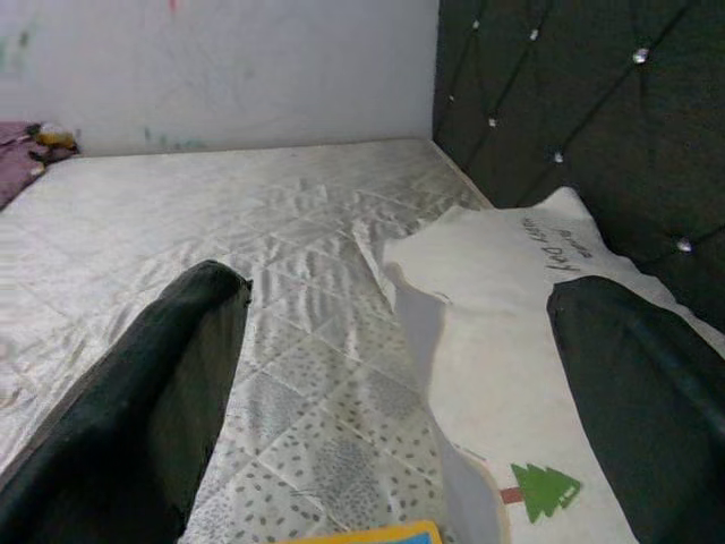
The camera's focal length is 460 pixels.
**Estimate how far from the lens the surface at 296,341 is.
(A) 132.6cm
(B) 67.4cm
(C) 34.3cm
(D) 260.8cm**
B

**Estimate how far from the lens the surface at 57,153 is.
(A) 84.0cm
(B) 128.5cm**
B

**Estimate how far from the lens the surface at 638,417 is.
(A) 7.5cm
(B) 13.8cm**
A

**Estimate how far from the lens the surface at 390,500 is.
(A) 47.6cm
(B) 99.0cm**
A

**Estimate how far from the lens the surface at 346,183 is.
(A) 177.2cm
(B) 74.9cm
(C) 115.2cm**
C

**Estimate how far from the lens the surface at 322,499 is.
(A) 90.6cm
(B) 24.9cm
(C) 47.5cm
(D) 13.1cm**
C

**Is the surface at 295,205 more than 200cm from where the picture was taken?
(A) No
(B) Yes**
A

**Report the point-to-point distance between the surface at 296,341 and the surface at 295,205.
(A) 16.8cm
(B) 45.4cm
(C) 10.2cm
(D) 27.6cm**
B

